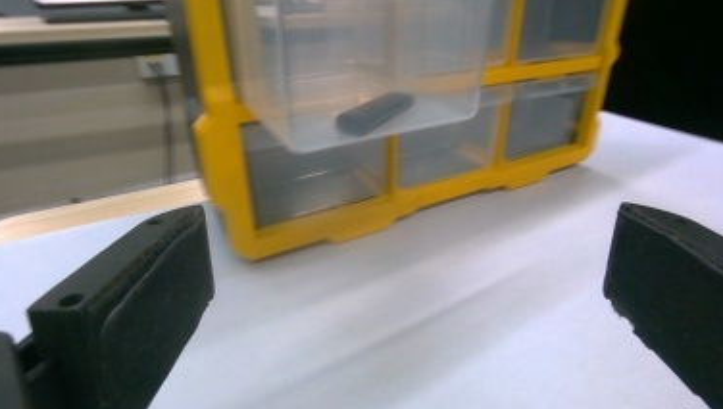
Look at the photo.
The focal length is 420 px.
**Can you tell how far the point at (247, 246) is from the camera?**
29.8 cm.

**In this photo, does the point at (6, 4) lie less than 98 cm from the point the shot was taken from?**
No.

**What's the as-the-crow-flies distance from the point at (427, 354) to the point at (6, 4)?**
188.4 cm.

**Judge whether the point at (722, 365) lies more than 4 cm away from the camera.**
Yes.

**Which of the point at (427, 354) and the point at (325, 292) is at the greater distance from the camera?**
The point at (325, 292).

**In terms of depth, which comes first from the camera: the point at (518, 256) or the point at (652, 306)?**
The point at (652, 306).

